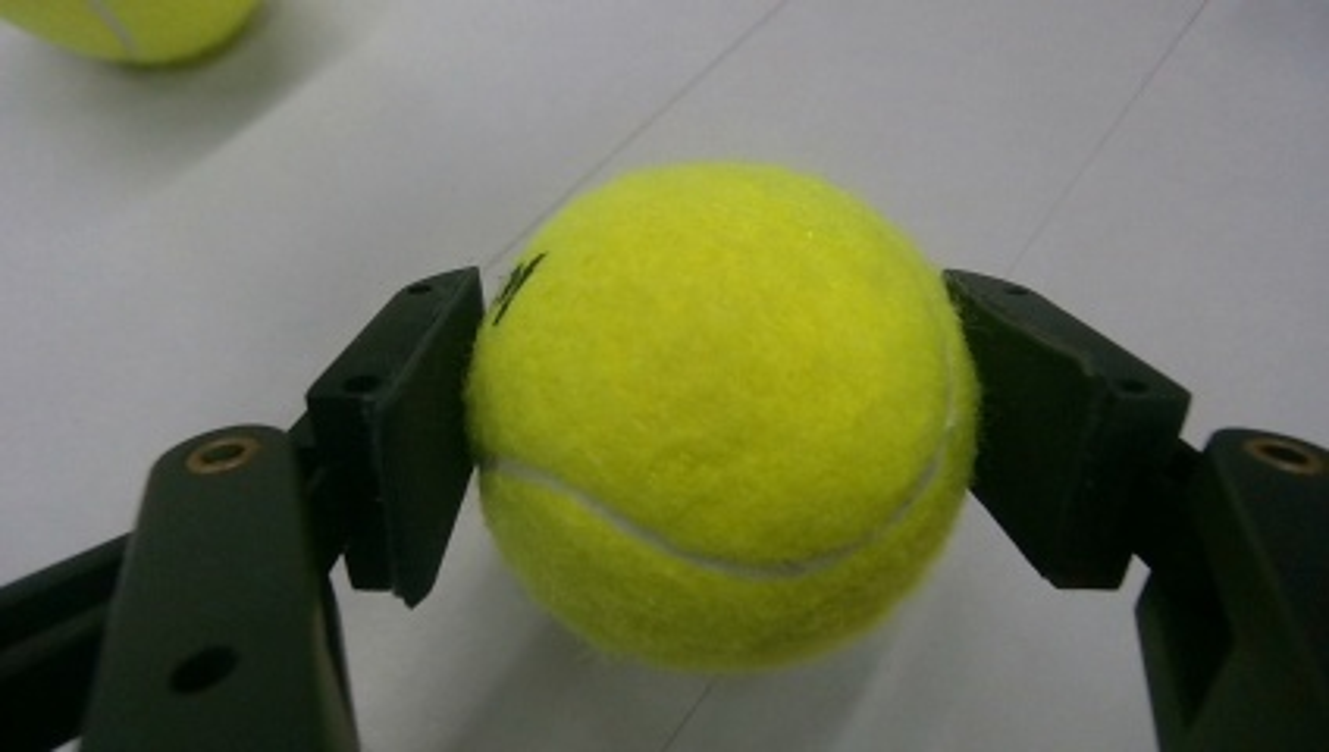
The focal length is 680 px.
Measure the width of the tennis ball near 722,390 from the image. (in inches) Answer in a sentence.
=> My estimate is 3 inches.
